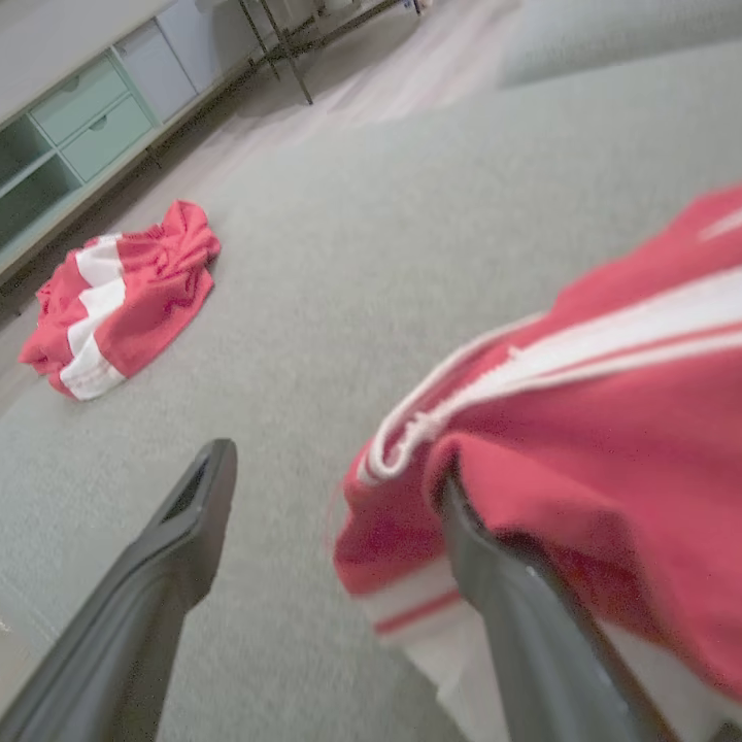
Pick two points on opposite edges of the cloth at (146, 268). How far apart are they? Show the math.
Actual size: about 19.9 cm
Endpoints: (47, 375), (201, 210)
Apparent size = sqrt((201 - 47)^2 + (375 - 210)^2) = 226 px
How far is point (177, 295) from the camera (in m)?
0.354
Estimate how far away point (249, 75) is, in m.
2.738
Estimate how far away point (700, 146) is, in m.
0.224
